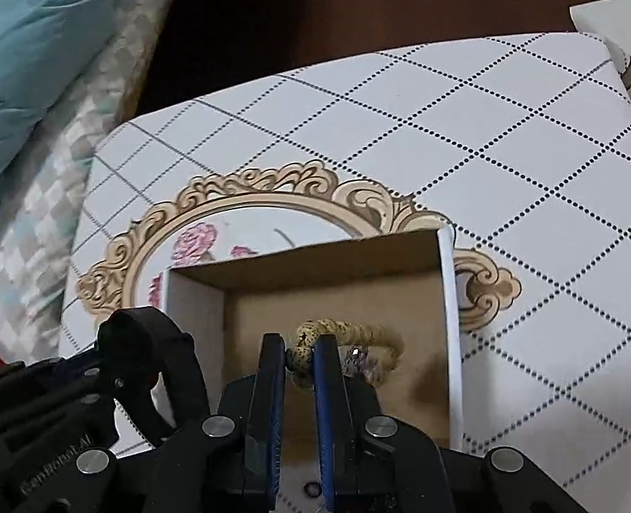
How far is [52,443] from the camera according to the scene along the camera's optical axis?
0.09 m

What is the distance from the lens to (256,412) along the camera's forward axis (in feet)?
0.28

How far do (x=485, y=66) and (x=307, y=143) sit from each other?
167mm

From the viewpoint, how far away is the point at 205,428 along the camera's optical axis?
77 millimetres

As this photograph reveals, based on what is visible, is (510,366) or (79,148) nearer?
(510,366)

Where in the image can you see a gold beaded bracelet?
(354, 334)

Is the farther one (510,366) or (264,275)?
(264,275)

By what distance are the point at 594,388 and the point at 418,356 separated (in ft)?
0.41

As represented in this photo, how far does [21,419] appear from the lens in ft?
0.35

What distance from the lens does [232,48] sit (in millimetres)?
1070

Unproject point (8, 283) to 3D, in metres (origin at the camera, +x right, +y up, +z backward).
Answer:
(-0.375, -0.037, -0.398)

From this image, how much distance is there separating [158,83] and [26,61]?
0.83 meters

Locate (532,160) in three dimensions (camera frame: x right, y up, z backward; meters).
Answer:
(0.158, 0.068, -0.262)

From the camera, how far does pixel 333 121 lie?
1.083ft

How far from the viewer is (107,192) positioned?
1.358 ft

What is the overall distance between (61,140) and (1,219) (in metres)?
0.14

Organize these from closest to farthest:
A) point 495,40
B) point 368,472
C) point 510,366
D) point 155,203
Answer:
point 368,472 < point 510,366 < point 495,40 < point 155,203

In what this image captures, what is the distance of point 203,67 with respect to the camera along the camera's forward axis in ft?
3.58
